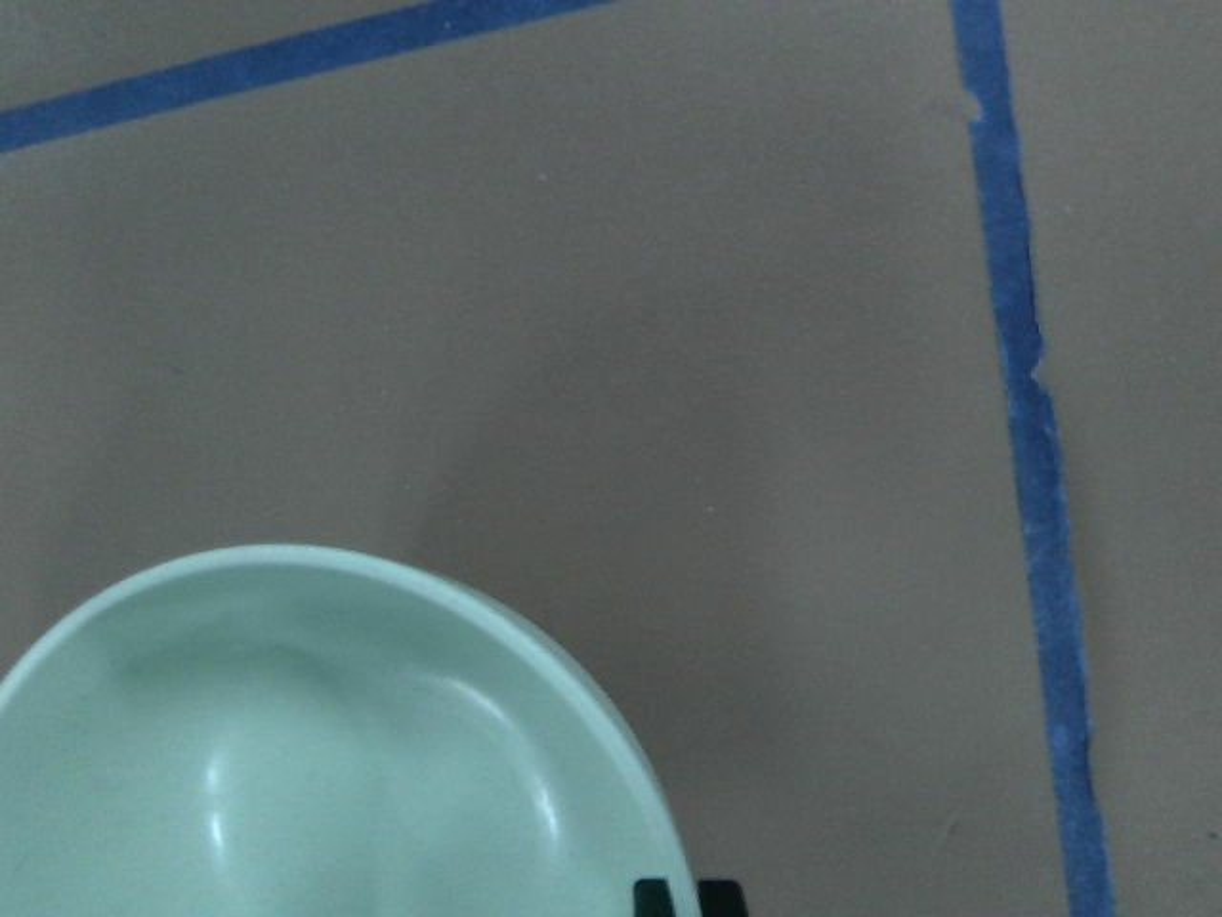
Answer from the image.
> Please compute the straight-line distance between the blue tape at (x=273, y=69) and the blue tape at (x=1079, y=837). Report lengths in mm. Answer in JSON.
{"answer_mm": 260}
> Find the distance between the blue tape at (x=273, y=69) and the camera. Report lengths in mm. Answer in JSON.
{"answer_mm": 211}
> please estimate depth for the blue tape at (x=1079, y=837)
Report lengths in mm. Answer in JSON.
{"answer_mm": 200}
